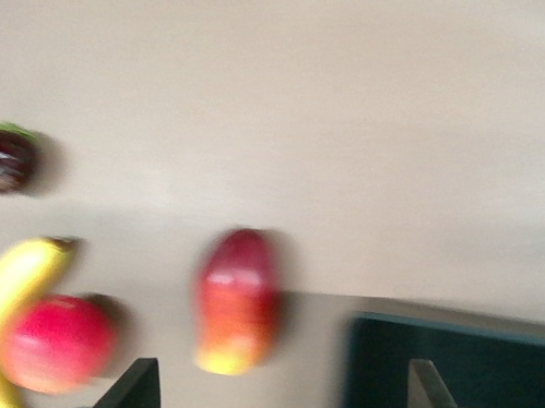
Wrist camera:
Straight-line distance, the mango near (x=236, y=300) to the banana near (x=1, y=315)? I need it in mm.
231 mm.
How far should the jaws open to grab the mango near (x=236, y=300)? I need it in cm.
6.6 cm.
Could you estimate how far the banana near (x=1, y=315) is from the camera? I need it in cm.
37.6 cm.
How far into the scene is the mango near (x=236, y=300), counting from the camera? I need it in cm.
31.6 cm.
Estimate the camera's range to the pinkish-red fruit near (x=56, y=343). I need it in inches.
13.2 in.
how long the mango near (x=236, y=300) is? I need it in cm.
11.4 cm.
